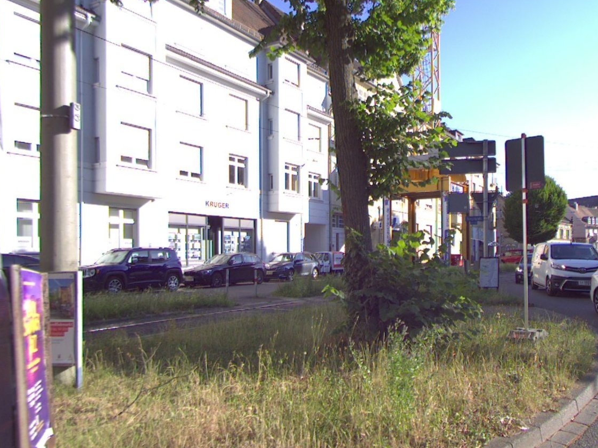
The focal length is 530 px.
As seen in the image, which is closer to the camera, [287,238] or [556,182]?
[287,238]

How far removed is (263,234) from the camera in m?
31.4

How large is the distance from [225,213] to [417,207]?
63.7 feet

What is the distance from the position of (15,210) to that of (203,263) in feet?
23.3

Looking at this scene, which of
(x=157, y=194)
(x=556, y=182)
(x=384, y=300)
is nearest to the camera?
(x=384, y=300)

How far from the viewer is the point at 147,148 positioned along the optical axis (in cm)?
2395

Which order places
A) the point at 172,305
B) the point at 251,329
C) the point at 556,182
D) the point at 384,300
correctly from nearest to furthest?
the point at 384,300 < the point at 251,329 < the point at 172,305 < the point at 556,182

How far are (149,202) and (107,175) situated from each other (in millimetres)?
3026

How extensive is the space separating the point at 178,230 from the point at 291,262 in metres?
5.82

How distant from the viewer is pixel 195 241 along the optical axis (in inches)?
1084

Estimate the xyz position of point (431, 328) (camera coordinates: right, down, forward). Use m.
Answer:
(1.82, 1.39, 7.16)

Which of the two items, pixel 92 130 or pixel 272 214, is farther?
pixel 272 214

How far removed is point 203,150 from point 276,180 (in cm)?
538

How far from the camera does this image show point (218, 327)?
8.51 meters

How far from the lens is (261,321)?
31.1 ft

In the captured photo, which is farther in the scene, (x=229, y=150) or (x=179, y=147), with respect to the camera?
(x=229, y=150)

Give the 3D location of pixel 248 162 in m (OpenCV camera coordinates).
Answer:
(-2.88, -3.40, 30.76)

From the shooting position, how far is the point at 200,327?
27.0 ft

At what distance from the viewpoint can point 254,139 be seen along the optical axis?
31224mm

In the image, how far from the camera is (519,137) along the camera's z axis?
7654 mm

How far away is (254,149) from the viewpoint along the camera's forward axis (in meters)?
31.2

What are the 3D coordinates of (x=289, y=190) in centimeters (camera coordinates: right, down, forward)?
(-56, -195, 3221)

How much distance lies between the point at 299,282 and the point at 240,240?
12.5 meters
